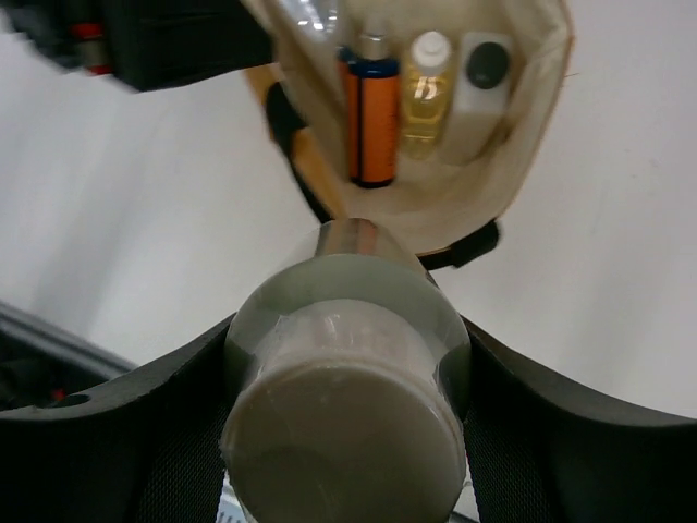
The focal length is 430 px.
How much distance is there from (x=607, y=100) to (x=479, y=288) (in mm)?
271

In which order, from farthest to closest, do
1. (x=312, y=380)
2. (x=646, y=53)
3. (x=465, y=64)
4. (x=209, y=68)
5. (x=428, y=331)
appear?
1. (x=646, y=53)
2. (x=465, y=64)
3. (x=209, y=68)
4. (x=428, y=331)
5. (x=312, y=380)

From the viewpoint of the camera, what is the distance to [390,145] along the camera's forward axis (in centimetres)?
46.3

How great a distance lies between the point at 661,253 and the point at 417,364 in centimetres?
53.9

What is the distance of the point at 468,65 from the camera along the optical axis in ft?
1.15

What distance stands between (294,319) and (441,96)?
1.120 ft

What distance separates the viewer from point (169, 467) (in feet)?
0.25

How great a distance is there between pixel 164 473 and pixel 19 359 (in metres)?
0.64

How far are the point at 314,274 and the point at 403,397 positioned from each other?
0.138 ft

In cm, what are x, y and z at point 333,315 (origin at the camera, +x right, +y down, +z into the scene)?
(-0.4, 1.1, 9.0)

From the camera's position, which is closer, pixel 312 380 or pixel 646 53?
pixel 312 380

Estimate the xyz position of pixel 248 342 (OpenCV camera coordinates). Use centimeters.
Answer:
(-2.5, 1.9, 10.6)

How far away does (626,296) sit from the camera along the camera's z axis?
49.0cm

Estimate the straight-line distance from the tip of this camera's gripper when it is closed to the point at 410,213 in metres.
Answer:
0.34

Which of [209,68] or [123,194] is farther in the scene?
[123,194]

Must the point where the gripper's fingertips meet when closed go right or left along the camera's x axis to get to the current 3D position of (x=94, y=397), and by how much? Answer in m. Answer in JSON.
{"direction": "left", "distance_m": 0.044}

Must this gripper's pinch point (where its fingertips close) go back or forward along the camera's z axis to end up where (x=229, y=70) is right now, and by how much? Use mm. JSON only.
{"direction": "forward", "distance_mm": 55}

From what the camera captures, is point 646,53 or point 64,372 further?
point 64,372

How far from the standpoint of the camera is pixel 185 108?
0.56 metres

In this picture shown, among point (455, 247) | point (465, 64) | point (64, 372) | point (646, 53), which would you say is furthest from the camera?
point (64, 372)

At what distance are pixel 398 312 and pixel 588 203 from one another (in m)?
0.49

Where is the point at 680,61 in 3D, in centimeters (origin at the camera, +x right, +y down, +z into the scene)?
(38.8, -24.0, 49.3)

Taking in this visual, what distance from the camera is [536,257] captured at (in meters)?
0.50

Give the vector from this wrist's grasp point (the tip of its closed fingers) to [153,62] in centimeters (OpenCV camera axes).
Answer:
(-8.0, -10.0, 2.3)

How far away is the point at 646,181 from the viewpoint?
0.49 m

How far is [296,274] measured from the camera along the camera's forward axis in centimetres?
10.5

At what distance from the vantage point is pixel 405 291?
0.342 feet
